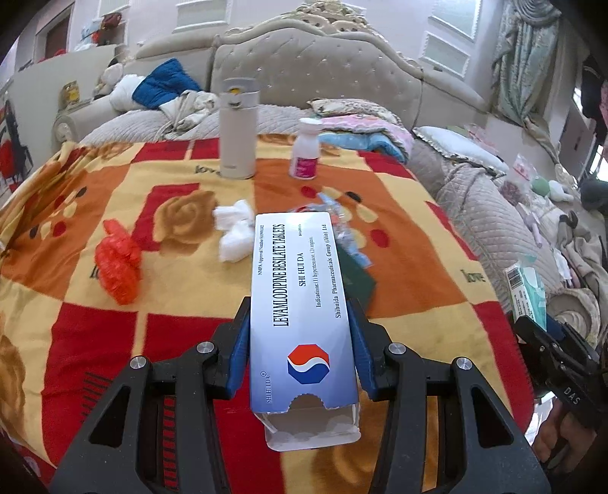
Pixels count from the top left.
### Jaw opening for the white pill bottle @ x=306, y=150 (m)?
Approximately 0.05m

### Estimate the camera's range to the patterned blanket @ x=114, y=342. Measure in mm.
Approximately 159mm

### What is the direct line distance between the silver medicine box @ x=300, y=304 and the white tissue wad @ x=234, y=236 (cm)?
Approximately 15cm

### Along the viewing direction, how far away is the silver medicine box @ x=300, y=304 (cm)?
Approximately 11cm

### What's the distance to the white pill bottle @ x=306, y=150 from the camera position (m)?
Approximately 0.37m

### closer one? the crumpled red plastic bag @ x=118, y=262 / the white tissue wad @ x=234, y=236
The crumpled red plastic bag

